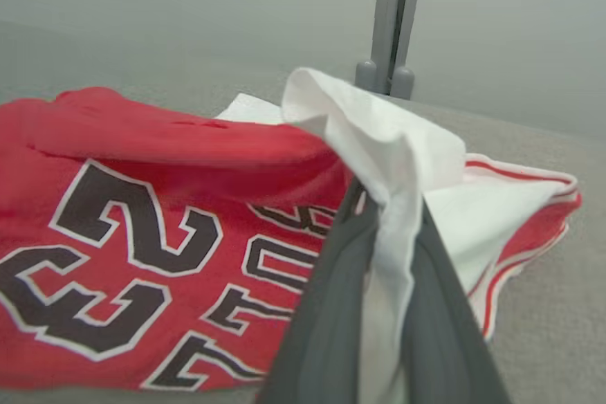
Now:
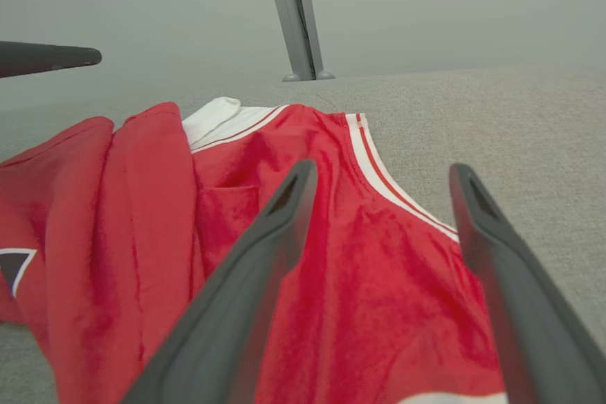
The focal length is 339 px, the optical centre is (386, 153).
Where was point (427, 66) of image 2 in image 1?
[519, 97]
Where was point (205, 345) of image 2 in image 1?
on the gripper
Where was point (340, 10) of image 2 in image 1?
[447, 9]
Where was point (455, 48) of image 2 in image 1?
[559, 88]
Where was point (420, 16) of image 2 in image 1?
[536, 42]
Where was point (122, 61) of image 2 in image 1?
out of view
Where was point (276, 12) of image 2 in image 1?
out of view
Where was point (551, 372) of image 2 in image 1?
on the gripper
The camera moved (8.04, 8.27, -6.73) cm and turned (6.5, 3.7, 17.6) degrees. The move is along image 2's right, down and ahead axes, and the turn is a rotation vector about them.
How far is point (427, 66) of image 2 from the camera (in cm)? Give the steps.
Match in image 1: (519, 97)
Lens distortion: small
Without the rotation = (519, 97) rotated by (-6.5, -3.7, -17.6) degrees = (476, 103)
Shift in x = 476 − 427 = 49 px
Pixels from centre = 476 − 386 = 90 px
Depth = (focal length × move right − pixels from centre × move ahead) ÷ shift = (339 × 8.04 − 90 × (-6.73)) ÷ 49 = (2725.56 − (-605.7)) ÷ 49 = 3331.26 ÷ 49 = 68.0 cm
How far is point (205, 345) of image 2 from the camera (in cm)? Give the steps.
Match in image 1: it moves with the camera, so can't triangulate
Estimated depth ≈ 5.6 cm
